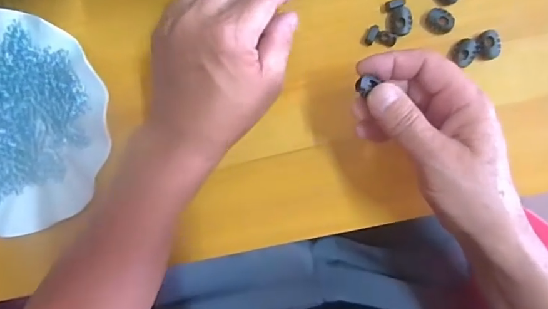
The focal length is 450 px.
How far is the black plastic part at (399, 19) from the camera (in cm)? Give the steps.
Edges: (399, 6), (399, 36)
Actual size: about 2.4 cm
Size in the image = 36 - 6 = 30 px
Depth = focal length * actual size / size in the image = 450 * 2.4 / 30 = 36.0 cm
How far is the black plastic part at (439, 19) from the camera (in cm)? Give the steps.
Edges: (423, 21), (455, 21)
Actual size: about 2.5 cm
Size in the image = 455 - 423 = 32 px
Depth = focal length * actual size / size in the image = 450 * 2.5 / 32 = 35.2 cm
